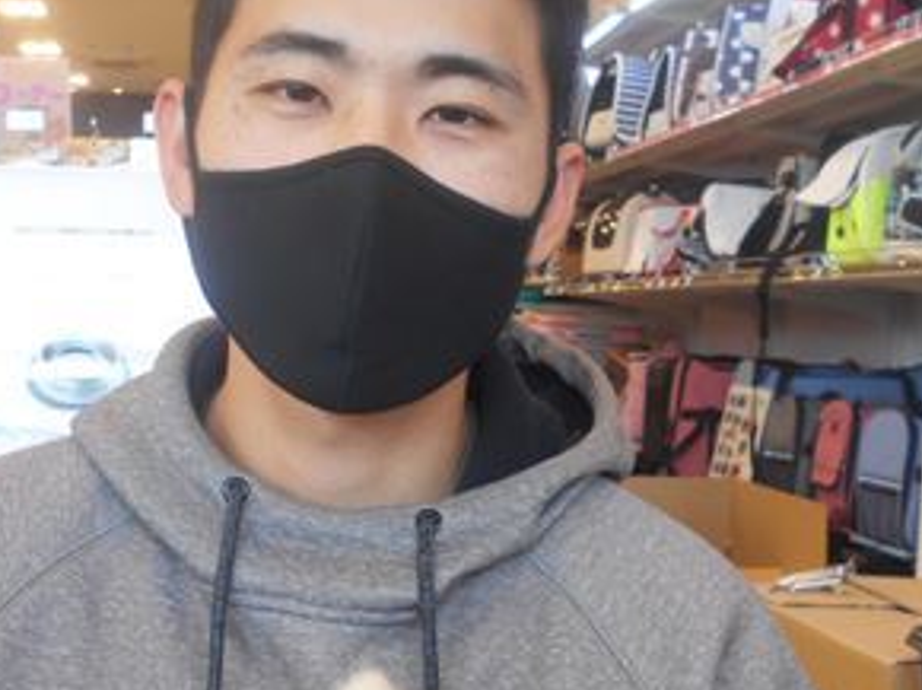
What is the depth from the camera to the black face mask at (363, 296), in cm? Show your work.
Edges: (186, 223), (540, 223)
Physical size parallel to the image plane ~ 13.9 cm
Size in pixels = 540 - 186 = 354 px
Focal length ~ 1430 px
Depth = focal length * physical size / size in pixels = 1430 * 13.9 / 354 = 56.1 cm
